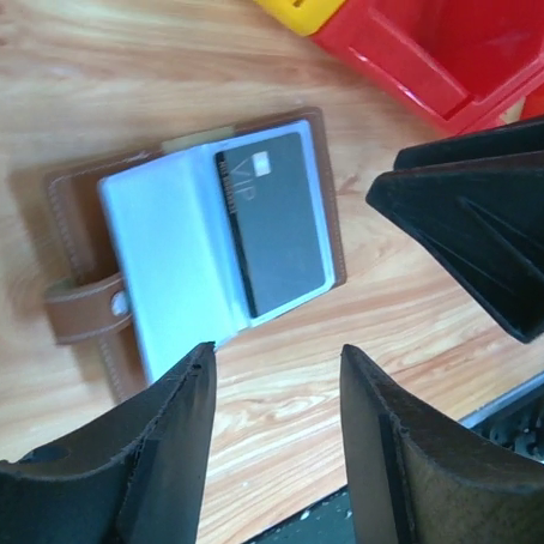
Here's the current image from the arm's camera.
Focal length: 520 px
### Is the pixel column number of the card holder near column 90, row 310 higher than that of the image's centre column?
No

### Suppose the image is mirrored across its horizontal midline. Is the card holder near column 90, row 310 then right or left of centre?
Left

